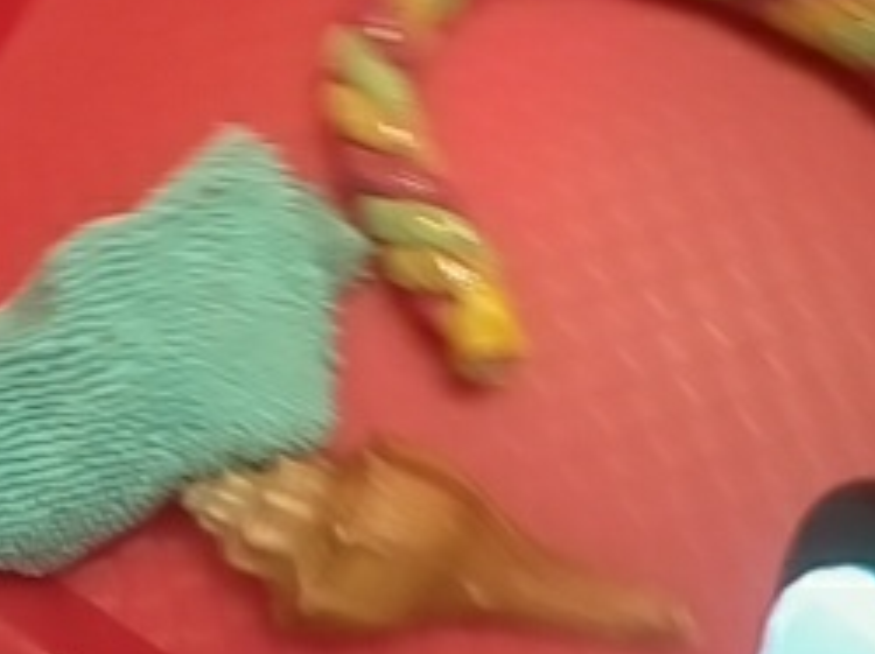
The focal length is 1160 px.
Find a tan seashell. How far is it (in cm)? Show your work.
Position in the image: (372, 543)
Edges: (436, 622), (443, 468)
Size in the image = sqrt((443 - 436)^2 + (622 - 468)^2) = 154 px
True size: about 3.0 cm
Depth = focal length * true size / size in the image = 1160 * 3.0 / 154 = 22.6 cm
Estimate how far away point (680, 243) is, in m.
0.241
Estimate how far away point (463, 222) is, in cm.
24.3
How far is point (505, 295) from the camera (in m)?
0.239
